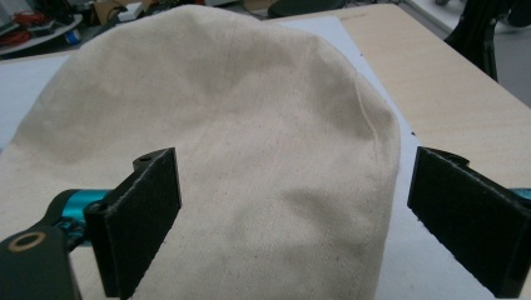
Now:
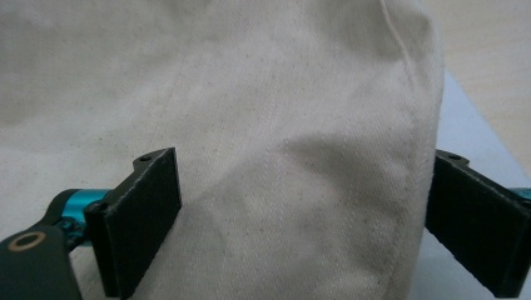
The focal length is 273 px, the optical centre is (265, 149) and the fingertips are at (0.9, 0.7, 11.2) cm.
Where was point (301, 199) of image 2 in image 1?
[288, 237]
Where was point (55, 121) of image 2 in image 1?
[104, 163]
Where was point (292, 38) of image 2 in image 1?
[295, 115]
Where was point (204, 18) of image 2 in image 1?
[230, 96]
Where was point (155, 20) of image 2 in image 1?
[193, 95]
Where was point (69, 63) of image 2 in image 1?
[124, 120]
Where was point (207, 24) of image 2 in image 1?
[231, 100]
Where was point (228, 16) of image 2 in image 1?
[248, 96]
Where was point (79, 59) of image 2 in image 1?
[129, 118]
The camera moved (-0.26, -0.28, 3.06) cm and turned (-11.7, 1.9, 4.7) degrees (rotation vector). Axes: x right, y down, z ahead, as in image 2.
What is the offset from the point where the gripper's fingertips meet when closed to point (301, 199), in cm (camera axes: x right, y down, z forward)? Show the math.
In image 1: (288, 237)
Lens distortion: small
Without the rotation = (288, 237) rotated by (11.7, -1.9, -4.7) degrees = (283, 177)
Parallax in y = 177 - 199 = -22 px
Pixels from centre = 177 - 149 = 28 px
Depth = (focal length × move down - pixels from centre × move ahead) / parallax = (273 × (-0.28) - 28 × 3.06) / (-22) = (-76.44 - 85.68) / (-22) = -162.12 / (-22) = 7.4 cm
Right of the camera = (x - centre x) × depth / focal length = (301 - 265) × 7.4 / 273 = 1.0 cm
Down from the camera = (y - centre y) × depth / focal length = (199 - 149) × 7.4 / 273 = 1.4 cm
Offset = (right, down, depth) - fingertips = (1.0, 1.4, 7.4) - (0.9, 0.7, 11.2) = (0.1, 0.7, -3.8) cm
If I closed now, would that point be between the fingertips? maybe
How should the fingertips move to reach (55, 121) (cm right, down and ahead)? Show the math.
In image 1: (104, 163)
Lens distortion: small
Without the rotation = (104, 163) rotated by (11.7, -1.9, -4.7) degrees = (90, 121)
Parallax in x = 90 - 55 = 35 px
Pixels from centre = 90 - 265 = -175 px
Depth = (focal length × move right - pixels from centre × move ahead) / parallax = (273 × (-0.26) - (-175) × 3.06) / 35 = (-70.98 - (-535.5)) / 35 = 464.52 / 35 = 13.3 cm
Right of the camera = (x - centre x) × depth / focal length = (55 - 265) × 13.3 / 273 = -10.2 cm
Down from the camera = (y - centre y) × depth / focal length = (121 - 149) × 13.3 / 273 = -1.4 cm
Offset = (right, down, depth) - fingertips = (-10.2, -1.4, 13.3) - (0.9, 0.7, 11.2) = (-11.1, -2.1, 2.1) cm
If I closed now, would that point be between the fingertips? no
